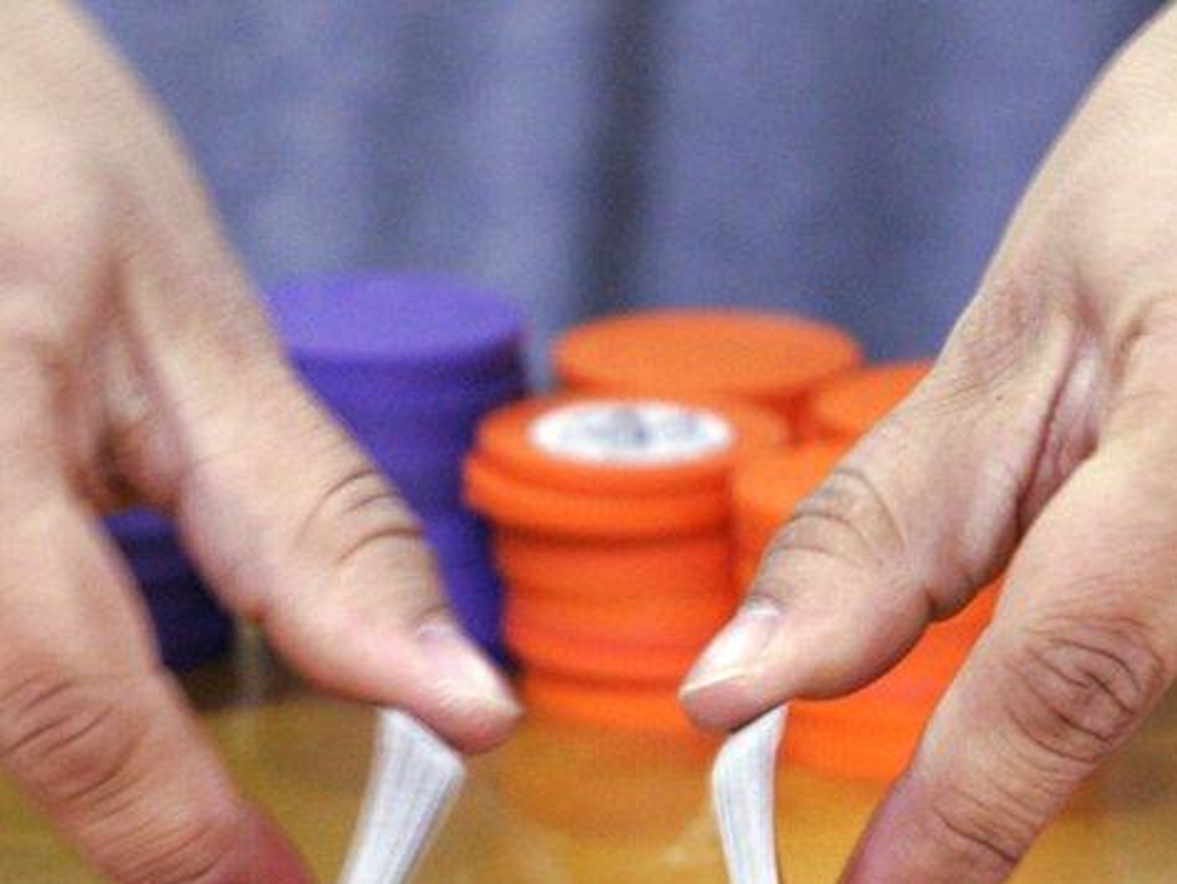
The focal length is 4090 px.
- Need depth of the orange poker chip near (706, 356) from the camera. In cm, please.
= 52.9
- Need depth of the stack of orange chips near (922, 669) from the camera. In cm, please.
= 46.1
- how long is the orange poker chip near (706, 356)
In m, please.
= 0.040
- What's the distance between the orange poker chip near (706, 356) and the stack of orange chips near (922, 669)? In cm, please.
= 8.2
